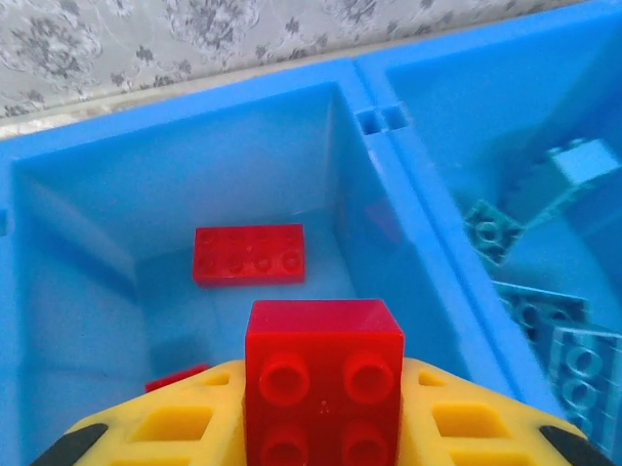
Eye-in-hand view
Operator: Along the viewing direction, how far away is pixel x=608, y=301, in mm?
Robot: Around 243 mm
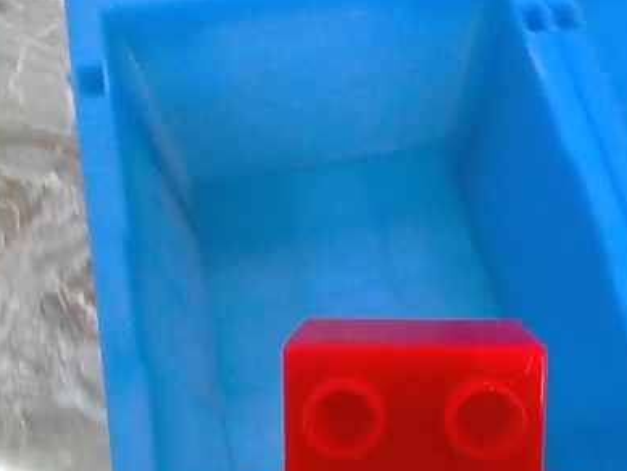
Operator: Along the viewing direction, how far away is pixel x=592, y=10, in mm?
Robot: Around 242 mm
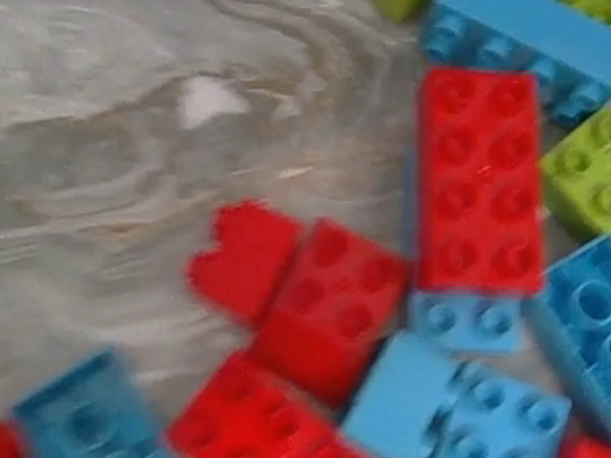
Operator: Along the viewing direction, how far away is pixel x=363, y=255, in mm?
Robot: Around 246 mm
